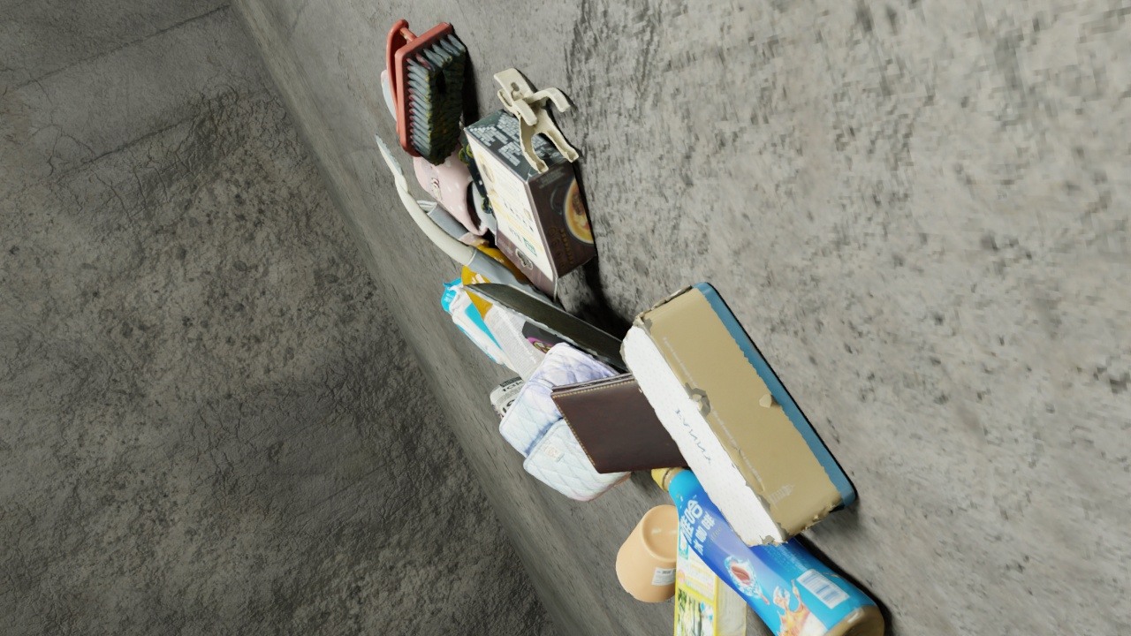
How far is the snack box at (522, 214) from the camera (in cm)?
68.6
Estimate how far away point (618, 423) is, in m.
0.645
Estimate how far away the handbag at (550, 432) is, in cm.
79.6
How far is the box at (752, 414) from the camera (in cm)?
53.2
